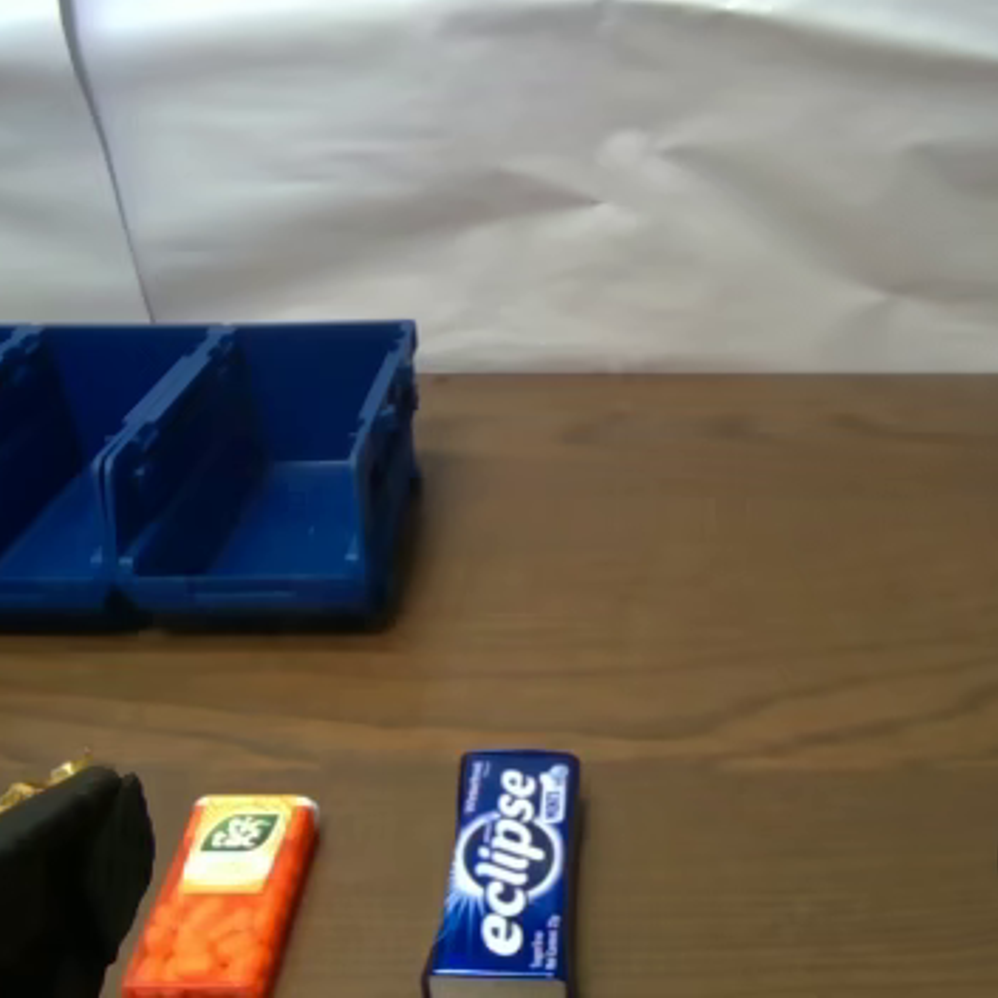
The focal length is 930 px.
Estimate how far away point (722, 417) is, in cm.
56.2
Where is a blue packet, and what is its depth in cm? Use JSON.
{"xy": [510, 872], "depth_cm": 26.0}
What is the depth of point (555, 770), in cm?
29.1
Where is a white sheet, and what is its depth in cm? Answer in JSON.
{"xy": [818, 179], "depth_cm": 55.7}
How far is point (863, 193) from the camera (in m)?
0.561
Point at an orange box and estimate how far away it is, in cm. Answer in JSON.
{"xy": [227, 891], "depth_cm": 26.3}
